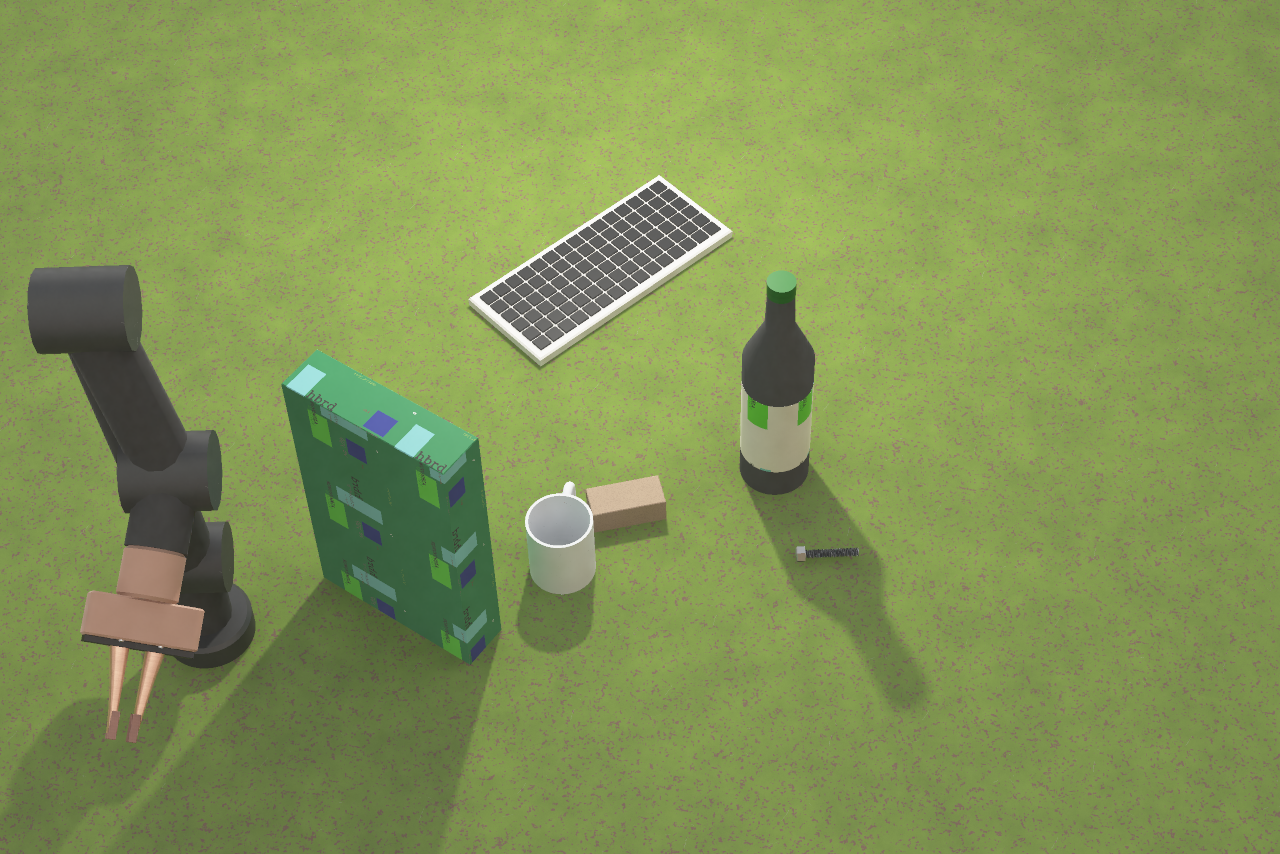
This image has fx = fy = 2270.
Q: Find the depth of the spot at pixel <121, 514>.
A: 8.2 ft.
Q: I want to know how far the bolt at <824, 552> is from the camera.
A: 7.9 ft.
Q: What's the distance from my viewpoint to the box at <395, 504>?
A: 7.2 ft.
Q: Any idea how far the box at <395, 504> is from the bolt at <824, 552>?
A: 1.6 ft.
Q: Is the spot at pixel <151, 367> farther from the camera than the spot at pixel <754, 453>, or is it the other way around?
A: The spot at pixel <754, 453>.
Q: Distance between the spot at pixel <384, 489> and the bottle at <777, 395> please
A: 1.4 ft.
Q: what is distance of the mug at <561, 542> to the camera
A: 8.0 ft.
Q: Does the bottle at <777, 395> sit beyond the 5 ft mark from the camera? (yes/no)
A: Yes.
